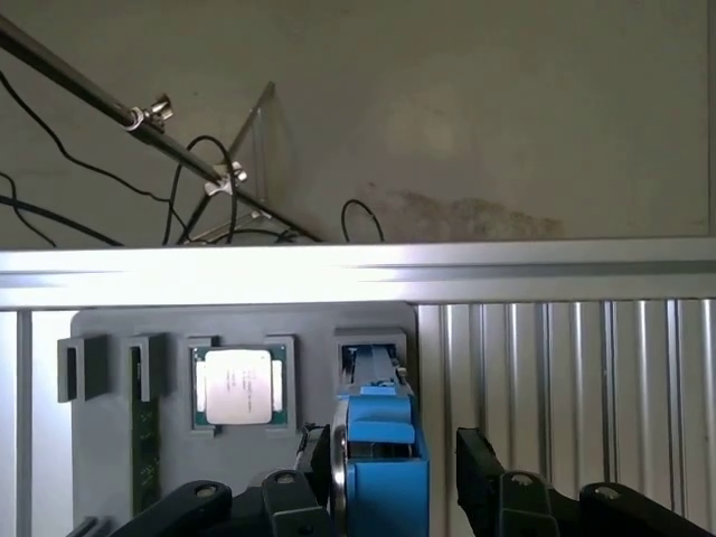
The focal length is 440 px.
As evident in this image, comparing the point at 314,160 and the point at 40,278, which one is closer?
the point at 40,278

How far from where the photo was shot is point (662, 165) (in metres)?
1.126

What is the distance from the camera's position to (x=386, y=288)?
0.877 feet

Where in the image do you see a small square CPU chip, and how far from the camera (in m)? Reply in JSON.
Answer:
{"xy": [237, 387], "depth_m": 0.246}

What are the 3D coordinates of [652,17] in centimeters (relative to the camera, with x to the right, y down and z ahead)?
(77.6, -67.3, 114.3)

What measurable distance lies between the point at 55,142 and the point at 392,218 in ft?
2.933

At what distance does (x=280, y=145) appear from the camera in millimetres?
1125

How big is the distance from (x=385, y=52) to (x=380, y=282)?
3.448 ft

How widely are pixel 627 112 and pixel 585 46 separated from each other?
0.672ft

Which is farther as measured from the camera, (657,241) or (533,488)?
(657,241)

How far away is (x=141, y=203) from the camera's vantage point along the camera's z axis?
1128mm

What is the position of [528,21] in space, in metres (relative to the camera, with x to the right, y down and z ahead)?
(0.451, -0.664, 1.147)

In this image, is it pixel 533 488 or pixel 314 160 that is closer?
pixel 533 488

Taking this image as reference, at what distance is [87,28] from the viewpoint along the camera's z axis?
3.779 ft

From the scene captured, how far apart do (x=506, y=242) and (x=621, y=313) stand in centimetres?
8.4

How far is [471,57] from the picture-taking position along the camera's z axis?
3.748 ft

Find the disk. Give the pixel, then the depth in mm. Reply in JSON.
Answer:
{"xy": [386, 454], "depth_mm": 111}

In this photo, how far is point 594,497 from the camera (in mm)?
91

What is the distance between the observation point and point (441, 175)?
1128 millimetres
